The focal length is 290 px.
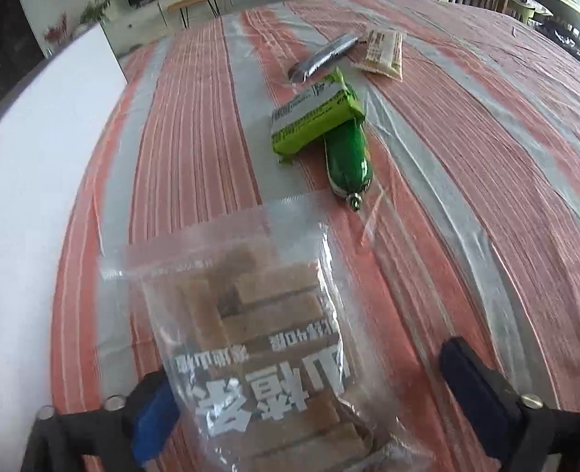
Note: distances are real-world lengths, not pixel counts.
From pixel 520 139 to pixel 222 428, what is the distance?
0.255 metres

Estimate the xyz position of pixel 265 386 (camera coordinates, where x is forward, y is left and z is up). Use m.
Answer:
(0.084, 0.009, -0.049)

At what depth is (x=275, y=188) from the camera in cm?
15.4

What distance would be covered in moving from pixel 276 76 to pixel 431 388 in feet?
0.812

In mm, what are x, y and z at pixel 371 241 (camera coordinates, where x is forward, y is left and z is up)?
(130, -38, -2)

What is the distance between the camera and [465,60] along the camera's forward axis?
0.223m

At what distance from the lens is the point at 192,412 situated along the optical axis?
0.258ft

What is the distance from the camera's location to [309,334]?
0.095 meters

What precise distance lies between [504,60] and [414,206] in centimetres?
30.2

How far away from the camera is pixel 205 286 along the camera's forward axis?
0.348ft

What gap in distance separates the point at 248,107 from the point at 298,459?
215 millimetres

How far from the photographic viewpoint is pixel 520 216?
0.125 meters

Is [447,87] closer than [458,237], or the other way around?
[458,237]

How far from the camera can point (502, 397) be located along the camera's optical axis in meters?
0.055

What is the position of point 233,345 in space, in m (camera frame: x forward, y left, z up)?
(0.091, 0.020, -0.037)

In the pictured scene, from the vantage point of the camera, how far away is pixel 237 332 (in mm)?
94

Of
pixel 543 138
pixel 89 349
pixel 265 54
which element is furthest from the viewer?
pixel 265 54

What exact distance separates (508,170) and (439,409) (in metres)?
0.151

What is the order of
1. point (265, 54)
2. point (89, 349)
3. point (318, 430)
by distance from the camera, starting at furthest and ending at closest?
point (265, 54) > point (89, 349) > point (318, 430)

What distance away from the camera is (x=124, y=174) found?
186 millimetres

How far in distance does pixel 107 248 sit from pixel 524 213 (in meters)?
0.254

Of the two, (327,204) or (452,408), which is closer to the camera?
(452,408)

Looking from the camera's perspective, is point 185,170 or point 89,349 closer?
point 89,349
